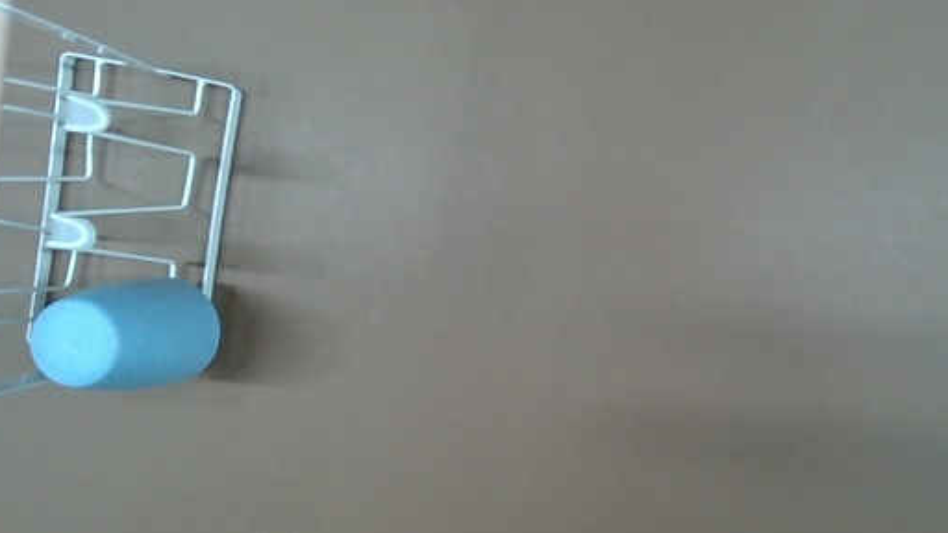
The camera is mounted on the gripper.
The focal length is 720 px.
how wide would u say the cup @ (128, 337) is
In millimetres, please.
66
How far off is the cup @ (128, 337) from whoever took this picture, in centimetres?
42.5
